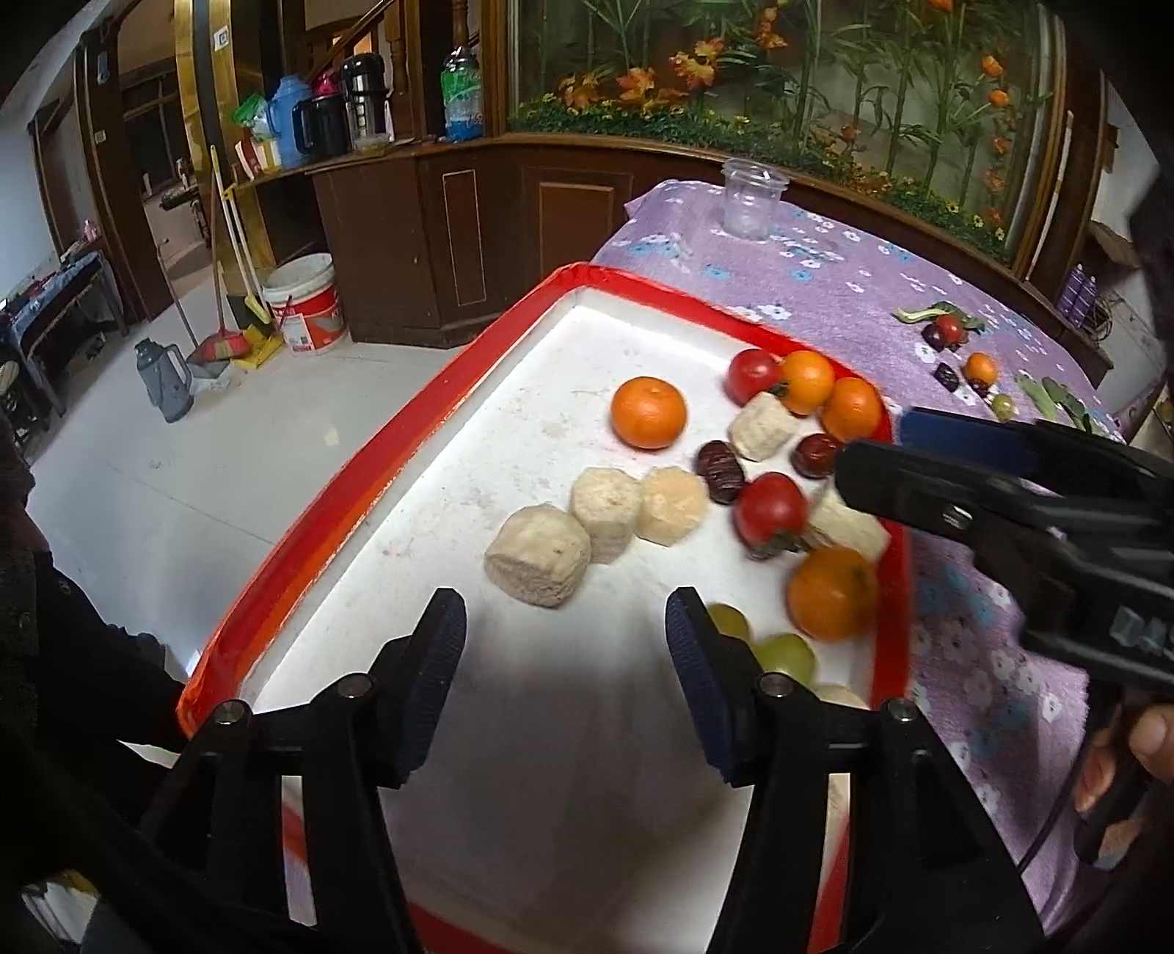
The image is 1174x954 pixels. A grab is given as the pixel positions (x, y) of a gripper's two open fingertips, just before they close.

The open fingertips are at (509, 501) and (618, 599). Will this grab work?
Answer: Yes

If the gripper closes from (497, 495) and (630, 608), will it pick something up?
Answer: Yes

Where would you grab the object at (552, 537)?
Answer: [[519, 500], [615, 599]]

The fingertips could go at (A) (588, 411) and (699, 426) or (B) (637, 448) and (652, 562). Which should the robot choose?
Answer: A

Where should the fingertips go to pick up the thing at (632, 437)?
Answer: [[577, 415], [708, 428]]

